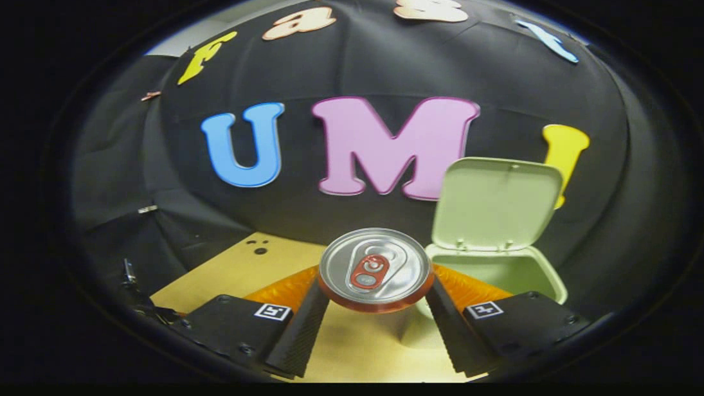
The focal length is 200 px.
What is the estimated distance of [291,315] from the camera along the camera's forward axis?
0.072 meters

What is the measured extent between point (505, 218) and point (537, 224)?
7.8 cm

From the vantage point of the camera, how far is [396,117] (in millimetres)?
366

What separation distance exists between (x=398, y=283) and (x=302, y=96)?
0.458 m

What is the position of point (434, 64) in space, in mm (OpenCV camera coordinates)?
(155, -313, 269)

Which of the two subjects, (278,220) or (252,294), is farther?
(278,220)

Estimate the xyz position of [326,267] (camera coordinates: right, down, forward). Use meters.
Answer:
(-0.017, 0.049, 0.115)

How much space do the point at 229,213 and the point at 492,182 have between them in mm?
844

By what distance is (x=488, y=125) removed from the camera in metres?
0.306

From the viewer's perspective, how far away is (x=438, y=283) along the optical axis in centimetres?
10.4

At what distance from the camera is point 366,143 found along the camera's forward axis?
1.372ft

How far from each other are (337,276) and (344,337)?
397mm

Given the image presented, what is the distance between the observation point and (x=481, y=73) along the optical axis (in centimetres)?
24.1

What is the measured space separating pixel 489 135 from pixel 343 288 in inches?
16.87

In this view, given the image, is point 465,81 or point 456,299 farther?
point 465,81

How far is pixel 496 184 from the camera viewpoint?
218 millimetres

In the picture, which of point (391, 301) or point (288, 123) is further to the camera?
point (288, 123)

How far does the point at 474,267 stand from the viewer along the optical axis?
0.968ft

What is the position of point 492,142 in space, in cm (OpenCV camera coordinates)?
(30.1, -14.3, 32.4)

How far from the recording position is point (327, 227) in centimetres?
61.7

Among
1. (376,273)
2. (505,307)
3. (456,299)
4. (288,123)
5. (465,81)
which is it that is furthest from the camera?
(288,123)

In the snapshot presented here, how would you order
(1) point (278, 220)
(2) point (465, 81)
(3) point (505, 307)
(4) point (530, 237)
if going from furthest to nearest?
1. (1) point (278, 220)
2. (2) point (465, 81)
3. (4) point (530, 237)
4. (3) point (505, 307)

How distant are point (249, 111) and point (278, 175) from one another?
0.237m
